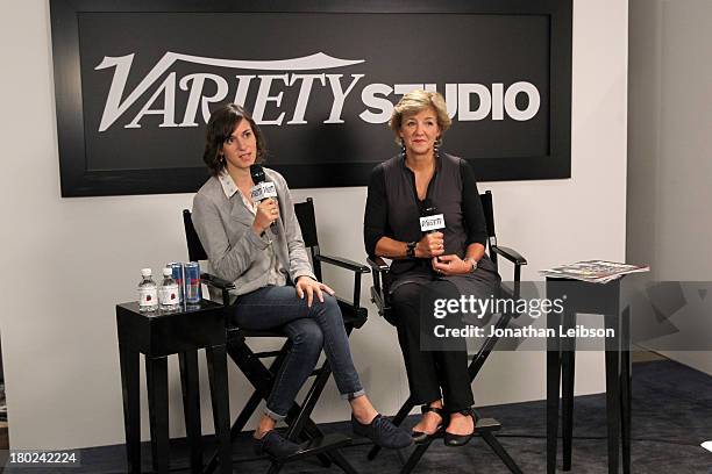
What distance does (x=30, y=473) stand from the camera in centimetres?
380

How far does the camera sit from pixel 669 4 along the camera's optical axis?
511 centimetres

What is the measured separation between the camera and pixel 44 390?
401cm

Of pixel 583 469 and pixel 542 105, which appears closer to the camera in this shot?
pixel 583 469

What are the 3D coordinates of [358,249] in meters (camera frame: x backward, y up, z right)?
(-4.29, -0.06, 0.01)

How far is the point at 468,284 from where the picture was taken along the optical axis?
12.1 ft

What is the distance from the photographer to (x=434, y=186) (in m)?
3.84

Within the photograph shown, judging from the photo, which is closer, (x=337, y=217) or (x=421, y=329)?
(x=421, y=329)

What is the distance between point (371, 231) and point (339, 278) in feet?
1.74

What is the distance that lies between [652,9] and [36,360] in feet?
12.4

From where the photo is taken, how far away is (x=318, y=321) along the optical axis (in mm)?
3510

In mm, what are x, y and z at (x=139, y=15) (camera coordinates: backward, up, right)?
(-3889, 933, -913)

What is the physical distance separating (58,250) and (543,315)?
7.27ft

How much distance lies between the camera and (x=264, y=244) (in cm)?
352

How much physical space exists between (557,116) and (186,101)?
1.77 meters

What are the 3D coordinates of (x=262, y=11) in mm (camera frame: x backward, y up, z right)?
(-4008, 982, -406)

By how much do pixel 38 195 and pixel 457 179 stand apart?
5.78 ft

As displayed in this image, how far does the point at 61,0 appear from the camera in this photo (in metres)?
3.78

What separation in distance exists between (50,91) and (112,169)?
15.9 inches

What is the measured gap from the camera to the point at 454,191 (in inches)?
152
